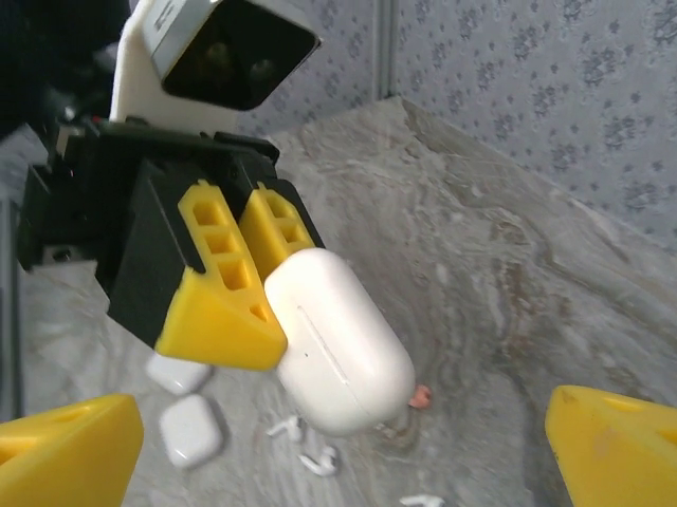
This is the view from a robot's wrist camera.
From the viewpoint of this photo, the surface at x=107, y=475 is 8.2 centimetres away.
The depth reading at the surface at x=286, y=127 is 84.1 centimetres.
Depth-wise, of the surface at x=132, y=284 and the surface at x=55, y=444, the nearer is the surface at x=55, y=444.
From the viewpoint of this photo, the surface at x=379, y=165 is 66.9 centimetres away.
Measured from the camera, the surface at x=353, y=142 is 72.6 centimetres away.
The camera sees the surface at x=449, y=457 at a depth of 34.6 centimetres.
